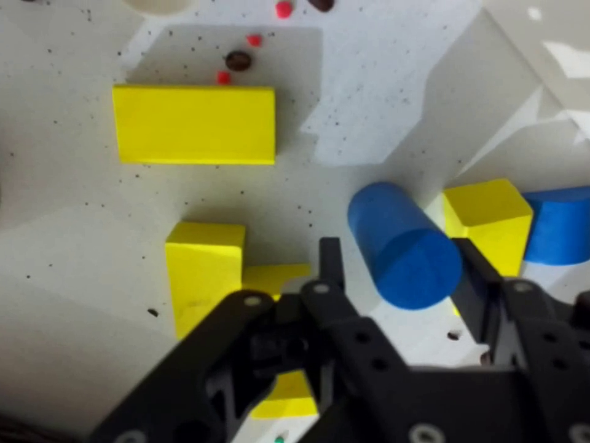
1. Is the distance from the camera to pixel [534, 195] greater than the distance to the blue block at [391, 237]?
yes
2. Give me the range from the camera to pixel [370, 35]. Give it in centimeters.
17.6 centimeters
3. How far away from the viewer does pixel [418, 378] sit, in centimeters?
8.8 centimeters
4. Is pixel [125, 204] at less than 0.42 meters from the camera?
yes
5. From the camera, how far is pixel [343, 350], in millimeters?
93 millimeters
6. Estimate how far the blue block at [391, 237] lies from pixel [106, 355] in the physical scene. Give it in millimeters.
153 millimeters
